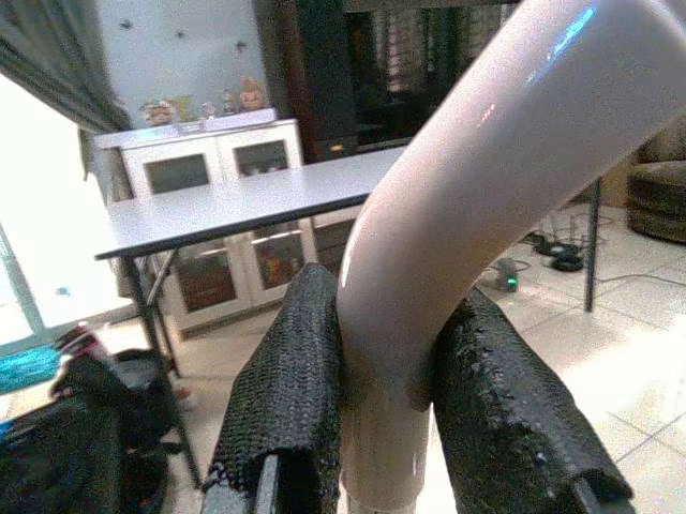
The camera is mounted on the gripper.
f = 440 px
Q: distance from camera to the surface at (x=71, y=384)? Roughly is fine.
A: approx. 112cm
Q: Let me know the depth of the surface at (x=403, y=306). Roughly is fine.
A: approx. 7cm
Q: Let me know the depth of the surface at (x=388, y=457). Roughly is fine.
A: approx. 9cm
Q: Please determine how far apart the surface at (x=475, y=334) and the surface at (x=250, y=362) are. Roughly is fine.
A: approx. 4cm
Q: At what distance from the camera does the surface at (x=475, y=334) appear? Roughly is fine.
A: approx. 7cm
